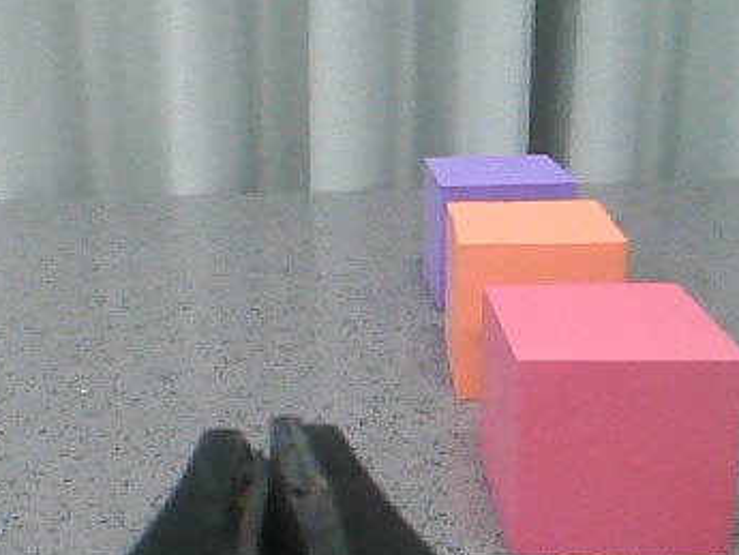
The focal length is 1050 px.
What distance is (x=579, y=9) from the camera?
70.1 cm

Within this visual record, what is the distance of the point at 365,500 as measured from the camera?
0.099 meters

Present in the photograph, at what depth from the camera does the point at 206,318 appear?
483mm

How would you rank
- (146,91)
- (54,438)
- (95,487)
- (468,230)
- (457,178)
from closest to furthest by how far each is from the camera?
(95,487) < (54,438) < (468,230) < (457,178) < (146,91)

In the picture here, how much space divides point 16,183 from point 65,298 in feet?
0.714

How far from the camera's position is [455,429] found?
1.243 feet

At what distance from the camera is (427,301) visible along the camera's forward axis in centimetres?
50.6

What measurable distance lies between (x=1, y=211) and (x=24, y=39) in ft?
0.373

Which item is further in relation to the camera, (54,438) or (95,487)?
(54,438)

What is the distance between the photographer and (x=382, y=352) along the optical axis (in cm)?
44.6

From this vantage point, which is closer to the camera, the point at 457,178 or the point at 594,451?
the point at 594,451

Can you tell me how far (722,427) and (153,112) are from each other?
0.494 metres

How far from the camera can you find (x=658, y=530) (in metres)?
0.302

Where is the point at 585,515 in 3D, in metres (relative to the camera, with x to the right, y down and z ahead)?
(0.059, 0.066, 0.300)

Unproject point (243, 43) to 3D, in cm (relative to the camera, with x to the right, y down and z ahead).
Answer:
(-8.4, -15.6, 69.3)

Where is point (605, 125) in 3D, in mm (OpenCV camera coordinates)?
(155, -101, 718)

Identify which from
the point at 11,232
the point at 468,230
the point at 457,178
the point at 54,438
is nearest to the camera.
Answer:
the point at 54,438

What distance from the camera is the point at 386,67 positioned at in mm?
702

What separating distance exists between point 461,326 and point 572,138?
36.7 cm

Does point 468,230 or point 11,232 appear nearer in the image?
point 468,230

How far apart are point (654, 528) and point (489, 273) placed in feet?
0.379

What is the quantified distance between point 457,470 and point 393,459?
2.2 cm

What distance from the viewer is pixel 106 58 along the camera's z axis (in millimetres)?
691
